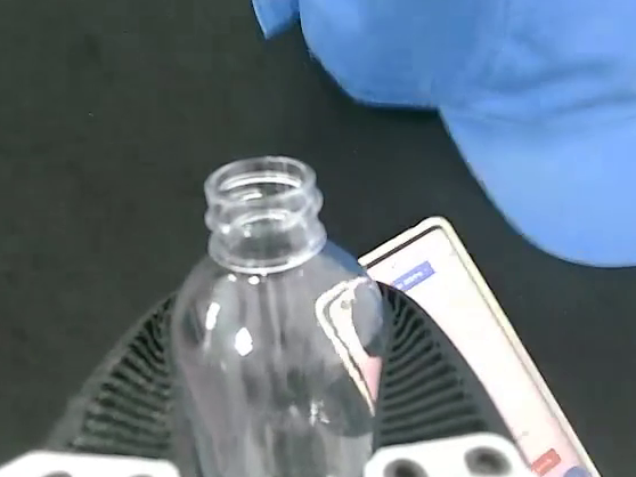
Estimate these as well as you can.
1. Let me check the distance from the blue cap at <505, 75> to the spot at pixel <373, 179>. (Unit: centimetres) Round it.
8 centimetres
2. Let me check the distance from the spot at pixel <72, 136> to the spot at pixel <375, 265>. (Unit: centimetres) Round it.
15 centimetres
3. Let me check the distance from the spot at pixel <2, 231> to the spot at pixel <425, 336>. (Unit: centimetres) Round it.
19 centimetres
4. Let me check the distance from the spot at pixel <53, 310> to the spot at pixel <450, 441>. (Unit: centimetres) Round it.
19 centimetres
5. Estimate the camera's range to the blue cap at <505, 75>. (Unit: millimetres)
233 millimetres
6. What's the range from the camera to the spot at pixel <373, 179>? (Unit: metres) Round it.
0.25 metres
